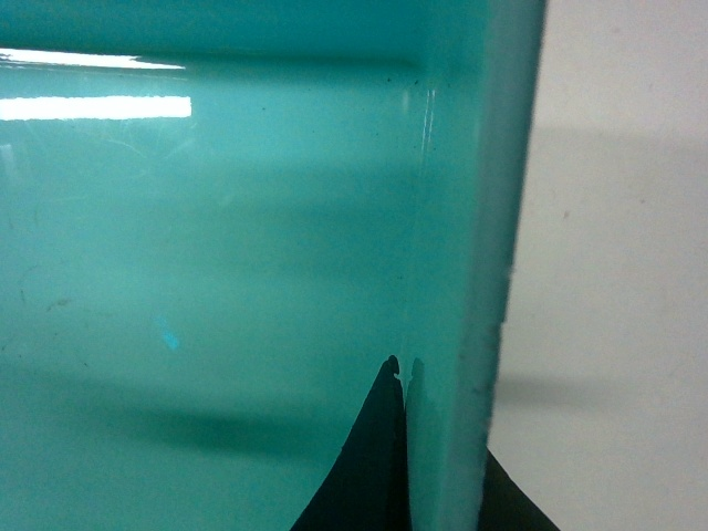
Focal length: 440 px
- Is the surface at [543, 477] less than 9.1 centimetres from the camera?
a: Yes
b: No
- b
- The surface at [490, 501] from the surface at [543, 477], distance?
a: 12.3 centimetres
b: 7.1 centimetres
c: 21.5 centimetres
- a
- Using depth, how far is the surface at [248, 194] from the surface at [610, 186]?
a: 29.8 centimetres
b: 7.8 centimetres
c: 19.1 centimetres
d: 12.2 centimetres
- d
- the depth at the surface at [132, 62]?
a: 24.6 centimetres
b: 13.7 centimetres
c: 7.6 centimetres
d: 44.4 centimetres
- b
